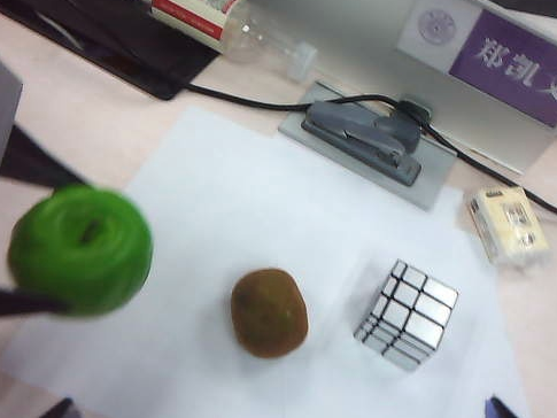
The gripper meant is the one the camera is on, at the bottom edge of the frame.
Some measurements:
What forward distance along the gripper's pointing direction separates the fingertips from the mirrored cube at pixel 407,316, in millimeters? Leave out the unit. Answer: 242
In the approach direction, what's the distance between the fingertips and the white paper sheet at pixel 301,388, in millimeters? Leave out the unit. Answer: 218
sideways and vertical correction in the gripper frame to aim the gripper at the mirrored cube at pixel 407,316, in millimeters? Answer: right by 64; down by 209
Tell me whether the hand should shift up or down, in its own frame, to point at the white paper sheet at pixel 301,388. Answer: down
